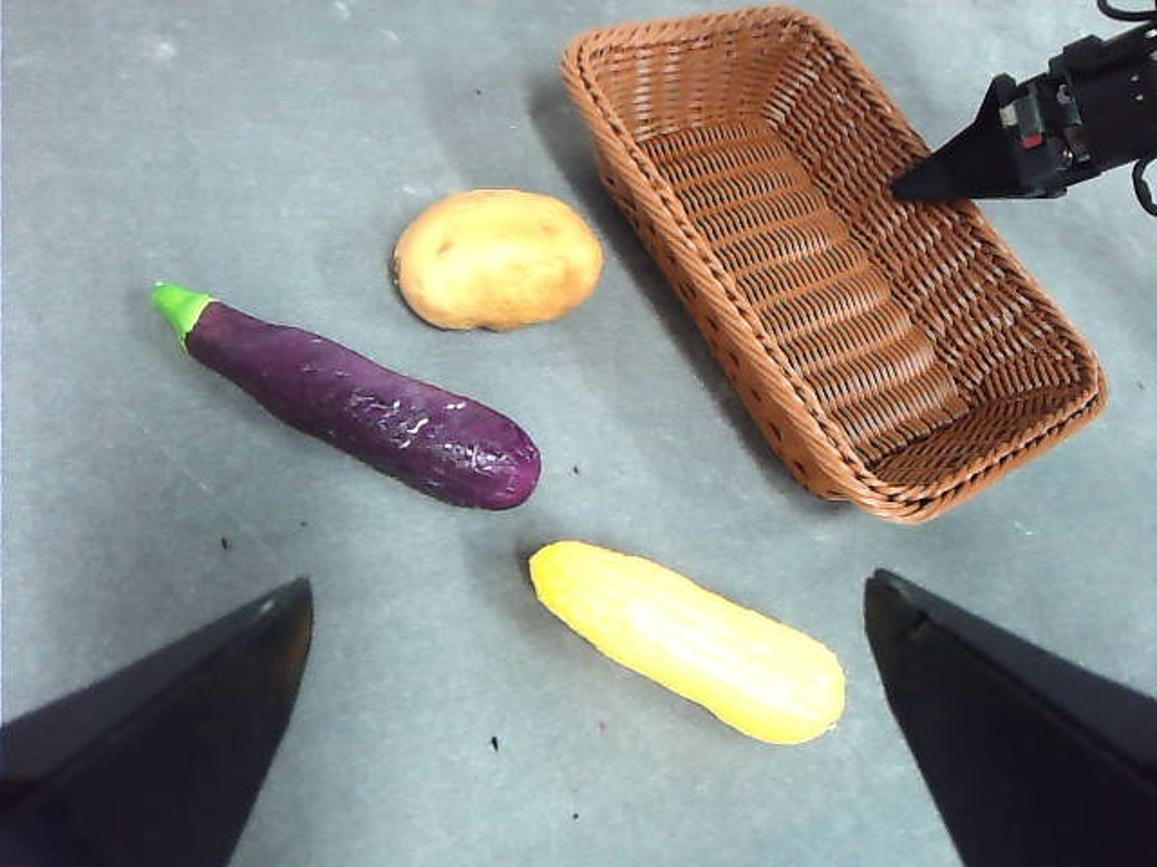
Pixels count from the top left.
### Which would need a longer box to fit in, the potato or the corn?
the corn

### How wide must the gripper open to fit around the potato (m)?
around 0.064 meters

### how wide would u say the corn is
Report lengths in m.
around 0.040 meters

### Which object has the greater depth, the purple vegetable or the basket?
the basket

